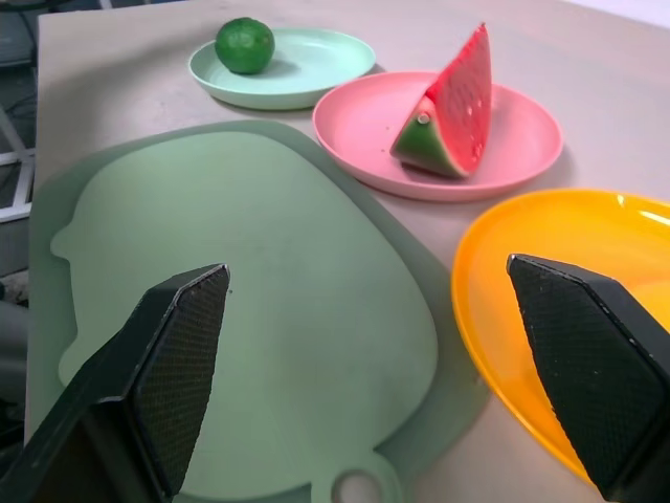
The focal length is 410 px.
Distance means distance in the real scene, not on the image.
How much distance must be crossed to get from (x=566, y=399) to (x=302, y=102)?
337 millimetres

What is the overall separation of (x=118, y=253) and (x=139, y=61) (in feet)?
1.12

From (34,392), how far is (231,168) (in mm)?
191

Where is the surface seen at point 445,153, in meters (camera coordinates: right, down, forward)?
(0.071, -0.060, 0.254)

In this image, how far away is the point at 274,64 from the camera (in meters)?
0.47

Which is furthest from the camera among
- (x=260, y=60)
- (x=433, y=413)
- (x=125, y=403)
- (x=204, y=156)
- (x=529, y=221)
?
(x=260, y=60)

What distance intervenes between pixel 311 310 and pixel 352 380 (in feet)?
0.15

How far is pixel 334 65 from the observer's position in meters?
0.46

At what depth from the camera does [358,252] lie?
248mm

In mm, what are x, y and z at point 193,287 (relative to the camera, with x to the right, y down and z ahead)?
(-26, 7, 79)

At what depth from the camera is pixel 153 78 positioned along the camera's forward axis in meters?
0.45

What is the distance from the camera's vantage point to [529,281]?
94 mm

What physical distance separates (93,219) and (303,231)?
0.455ft

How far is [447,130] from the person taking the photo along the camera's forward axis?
250mm

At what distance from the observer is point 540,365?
88 mm

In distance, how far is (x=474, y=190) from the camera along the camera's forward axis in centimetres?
26.2

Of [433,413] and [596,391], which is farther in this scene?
[433,413]

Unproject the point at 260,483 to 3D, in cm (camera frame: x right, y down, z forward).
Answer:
(-2.7, 8.9, 15.6)

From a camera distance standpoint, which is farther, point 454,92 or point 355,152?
point 355,152

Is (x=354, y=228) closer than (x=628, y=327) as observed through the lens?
No

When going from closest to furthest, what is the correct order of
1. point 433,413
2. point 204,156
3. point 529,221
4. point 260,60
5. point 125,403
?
point 125,403
point 433,413
point 529,221
point 204,156
point 260,60

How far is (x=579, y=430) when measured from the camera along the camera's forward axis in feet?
0.24

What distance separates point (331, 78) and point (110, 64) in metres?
0.27
